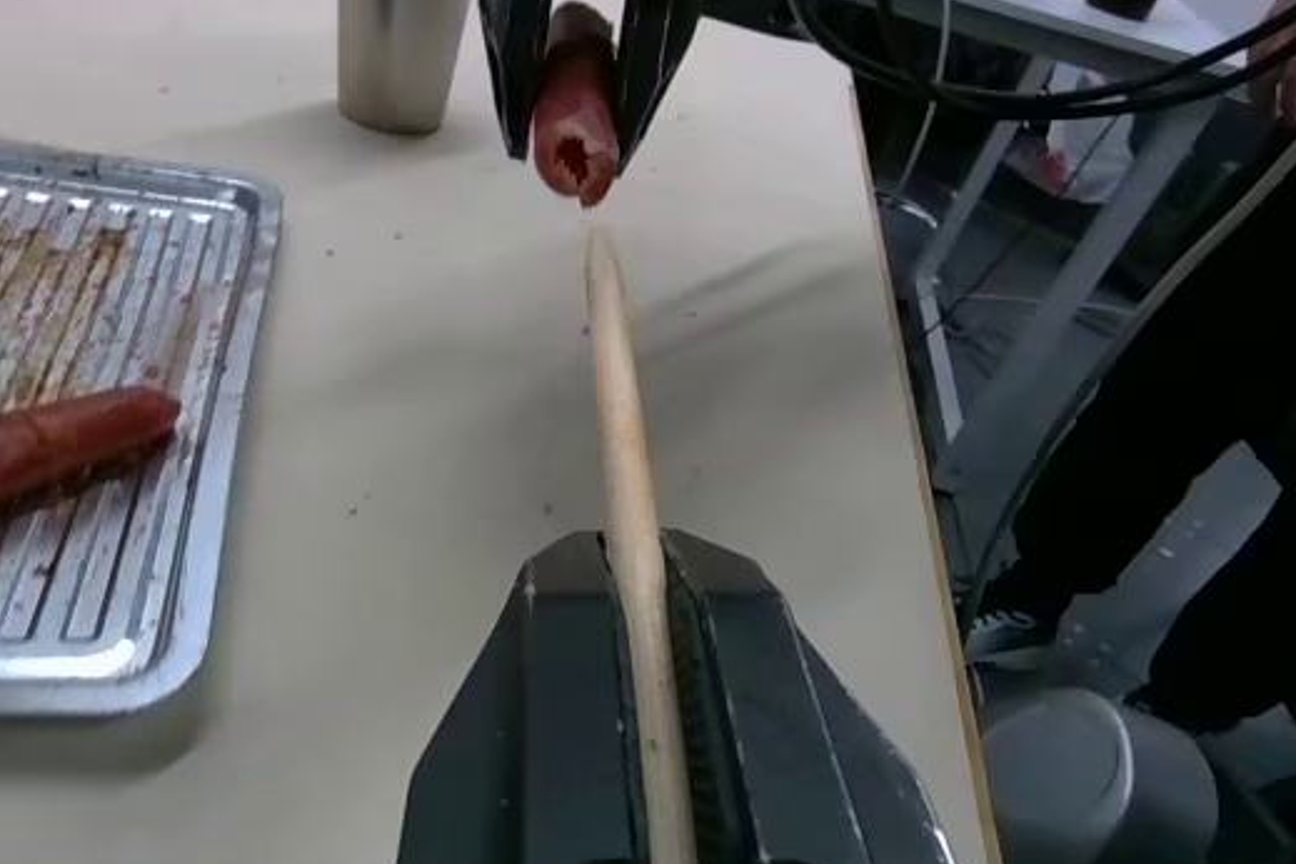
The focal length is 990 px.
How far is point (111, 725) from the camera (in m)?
0.18
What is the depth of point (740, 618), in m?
0.07
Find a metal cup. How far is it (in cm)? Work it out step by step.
Position in the image: (408, 13)
Edges: (338, 18), (465, 18)
Apparent span = 465 − 338 = 127 px
Real span ≈ 5.1 cm
Depth = focal length × real span ÷ apparent span = 990 × 5.1 ÷ 127 = 39.8 cm
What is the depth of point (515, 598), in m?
0.08
